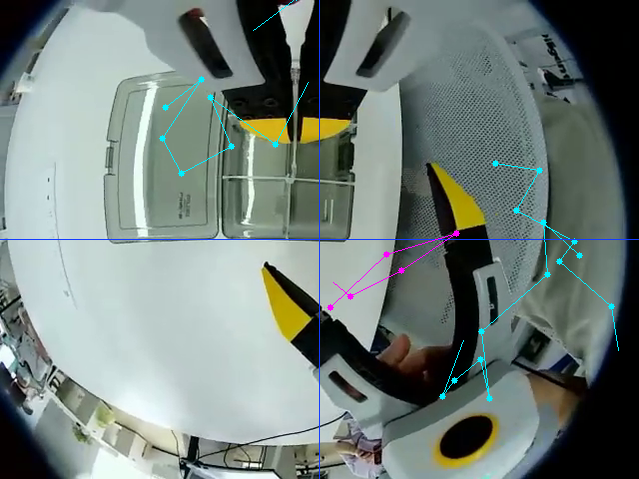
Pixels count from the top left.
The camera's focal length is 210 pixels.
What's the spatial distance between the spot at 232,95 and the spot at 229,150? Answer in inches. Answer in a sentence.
I get 4.9 inches.
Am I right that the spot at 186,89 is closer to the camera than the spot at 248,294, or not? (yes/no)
Yes
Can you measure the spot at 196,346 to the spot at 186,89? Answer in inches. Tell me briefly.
Roughly 13.1 inches.
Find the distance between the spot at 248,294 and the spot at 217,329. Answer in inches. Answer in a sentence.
The distance is about 3.1 inches.
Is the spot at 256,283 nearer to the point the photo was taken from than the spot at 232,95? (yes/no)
No
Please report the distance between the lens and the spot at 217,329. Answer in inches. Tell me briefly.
Looks like 9.9 inches.
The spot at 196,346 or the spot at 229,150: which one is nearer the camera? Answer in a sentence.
The spot at 229,150 is nearer the lens.
